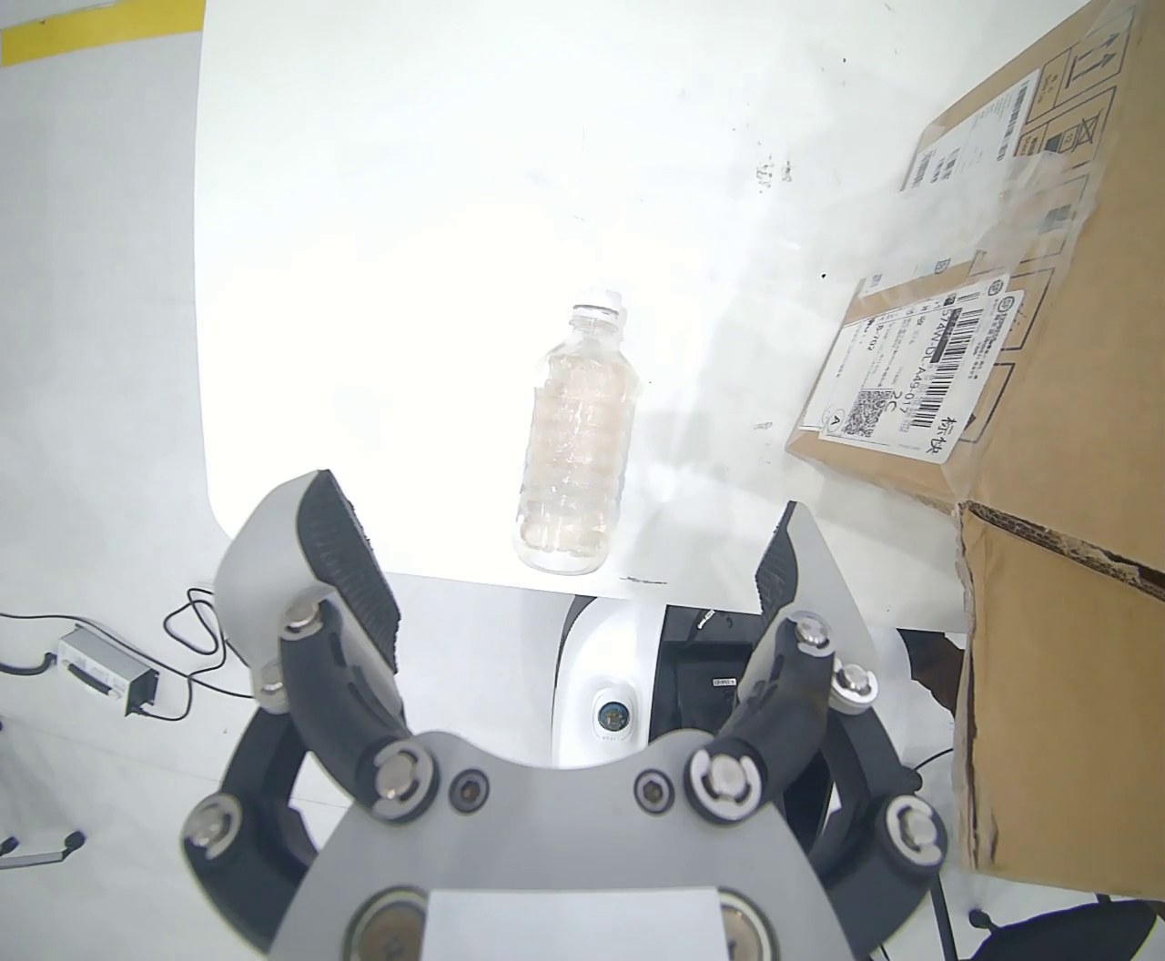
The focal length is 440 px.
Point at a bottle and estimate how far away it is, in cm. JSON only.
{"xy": [584, 385], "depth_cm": 26.2}
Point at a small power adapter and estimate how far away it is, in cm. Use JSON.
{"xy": [106, 669], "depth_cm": 105.1}
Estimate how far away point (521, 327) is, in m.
0.307
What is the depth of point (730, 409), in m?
0.312
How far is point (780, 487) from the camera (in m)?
0.322
